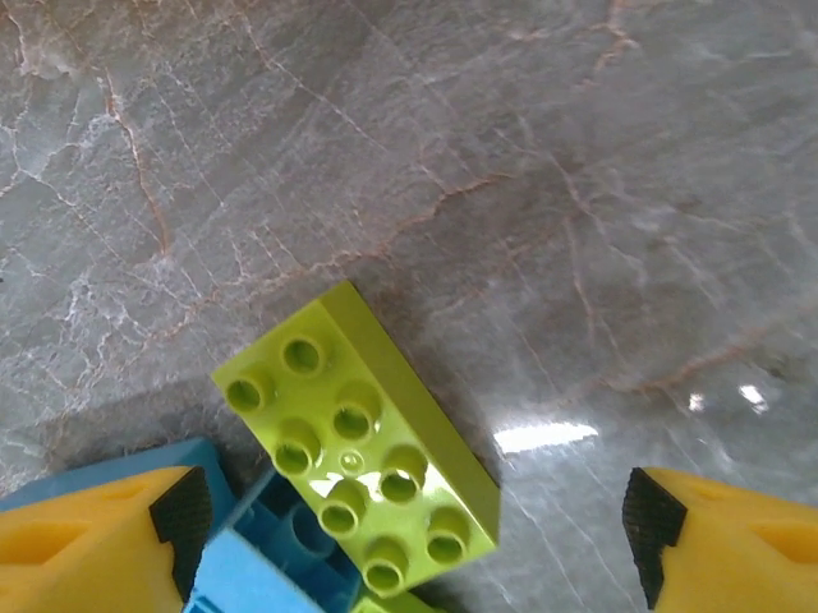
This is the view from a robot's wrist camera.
<question>are your jaws left of the lime green brick at (x=325, y=390)?
(a) Yes (b) No</question>
<answer>b</answer>
<question>Would the gripper be moving away from the small blue lego at (x=271, y=558) if it shifted to the right?
(a) Yes (b) No</question>
<answer>a</answer>
<question>In the photo, which way is toward the lime green brick at (x=325, y=390) for the gripper, vertically speaking?
(a) down (b) up</question>
<answer>b</answer>
<question>To get the lime green brick at (x=325, y=390) onto the small blue lego at (x=271, y=558), is the required image direction down or up?
(a) up (b) down</question>
<answer>b</answer>
